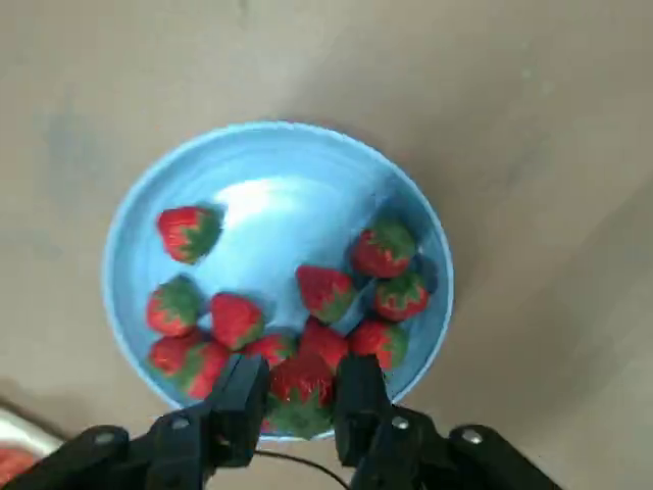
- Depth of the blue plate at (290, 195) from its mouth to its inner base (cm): 2.4 cm
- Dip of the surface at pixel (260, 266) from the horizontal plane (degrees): 1 degree
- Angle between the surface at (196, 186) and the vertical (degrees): 70 degrees
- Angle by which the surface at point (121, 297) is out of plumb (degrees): 26 degrees
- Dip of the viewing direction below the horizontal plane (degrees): 73 degrees
